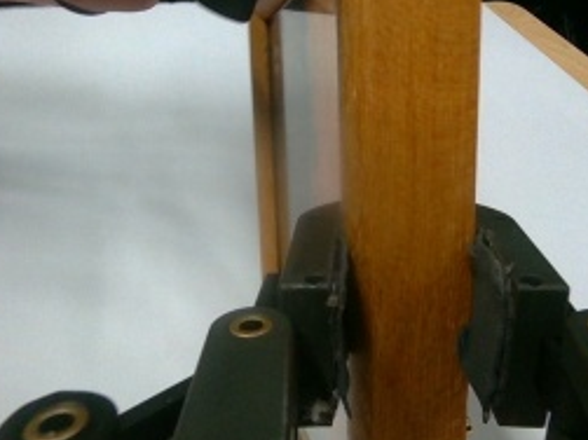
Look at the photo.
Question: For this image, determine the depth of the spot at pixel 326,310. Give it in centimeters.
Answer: Roughly 7.6 cm from the viewpoint.

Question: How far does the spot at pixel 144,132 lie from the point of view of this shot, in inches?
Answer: The spot at pixel 144,132 sits about 14.0 in away.

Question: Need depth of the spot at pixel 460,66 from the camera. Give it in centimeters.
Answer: Roughly 7.6 cm.

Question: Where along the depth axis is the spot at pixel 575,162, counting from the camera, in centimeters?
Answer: It's about 34.4 cm away.

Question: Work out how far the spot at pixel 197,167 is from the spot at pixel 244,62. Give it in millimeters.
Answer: Straight line: 138 mm.

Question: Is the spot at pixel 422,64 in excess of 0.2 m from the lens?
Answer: nope

